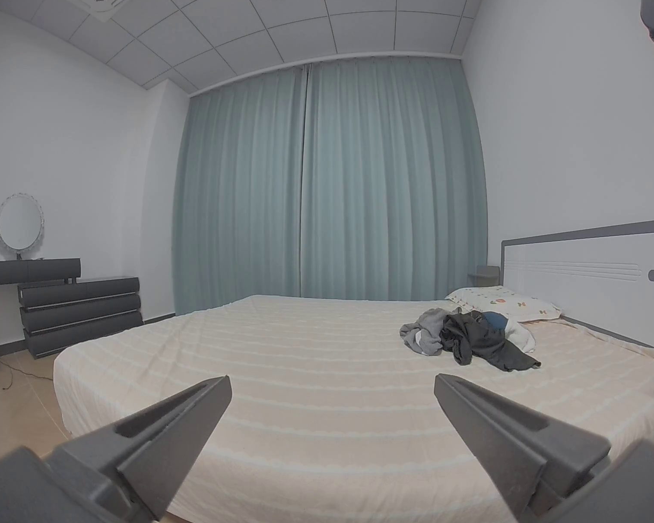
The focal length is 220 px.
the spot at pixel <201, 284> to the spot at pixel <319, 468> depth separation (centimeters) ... 201.2
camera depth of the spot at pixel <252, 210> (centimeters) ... 211.2
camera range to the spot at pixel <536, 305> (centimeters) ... 84.4
